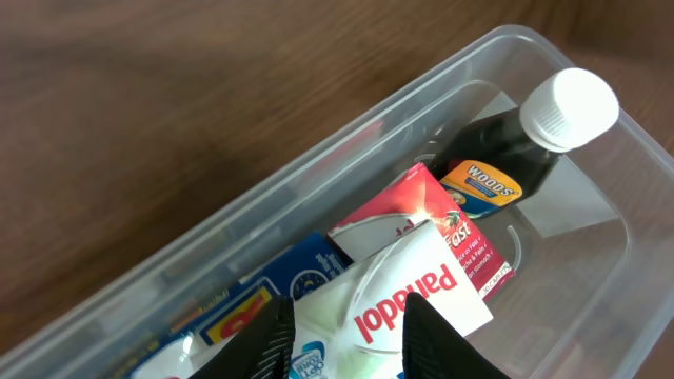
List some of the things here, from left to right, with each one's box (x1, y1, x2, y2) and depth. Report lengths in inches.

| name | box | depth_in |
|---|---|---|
| clear plastic container | [0, 26, 674, 378] | 9.1 |
| red and white box | [329, 163, 515, 301] | 7.5 |
| dark bottle with white cap | [429, 68, 619, 218] | 6.6 |

